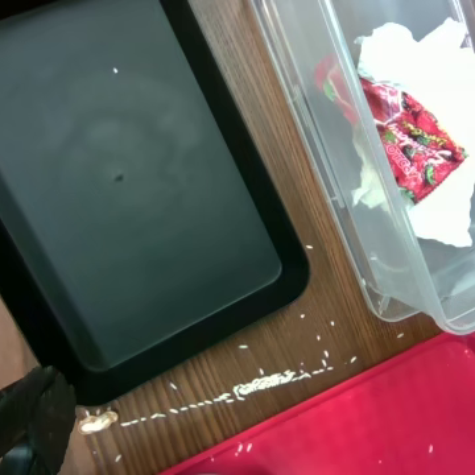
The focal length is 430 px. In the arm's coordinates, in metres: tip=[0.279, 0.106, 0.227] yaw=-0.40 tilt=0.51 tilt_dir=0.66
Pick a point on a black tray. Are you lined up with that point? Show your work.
Black tray: pixel (140, 251)
Going straight down, the gripper lands at: (191, 278)
Error right in the picture: about -0.038 m
Error up in the picture: about 0.020 m
Picture right, in the arm's axes = (cos(yaw), sin(yaw)) = (cos(-0.40), sin(-0.40)) = (0.921, -0.389)
Picture up, in the arm's axes = (-sin(yaw), cos(yaw)) = (0.389, 0.921)
Move = error right * picture right + error up * picture up = -0.038 * (0.921, -0.389) + 0.020 * (0.389, 0.921) = (-0.027, 0.033) m
New position = tip + move = (0.279, 0.106) + (-0.027, 0.033) = (0.252, 0.139) m
Distance to move = sqrt((-0.027)^2 + 0.033^2) = 0.043 m
Lined up (within 0.02 m)? 0.043 >= 0.02, so no
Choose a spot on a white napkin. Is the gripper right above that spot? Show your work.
White napkin: pixel (463, 86)
Going straight down, the gripper lands at: (191, 278)
Error right in the picture: about 0.208 m
Error up in the picture: about 0.153 m
Picture right, in the arm's axes = (cos(yaw), sin(yaw)) = (cos(-0.40), sin(-0.40)) = (0.921, -0.389)
Picture up, in the arm's axes = (-sin(yaw), cos(yaw)) = (0.389, 0.921)
Move = error right * picture right + error up * picture up = 0.208 * (0.921, -0.389) + 0.153 * (0.389, 0.921) = (0.251, 0.060) m
New position = tip + move = (0.279, 0.106) + (0.251, 0.060) = (0.530, 0.166) m
Distance to move = sqrt(0.251^2 + 0.060^2) = 0.258 m
Lined up (within 0.02 m)? 0.258 >= 0.02, so no
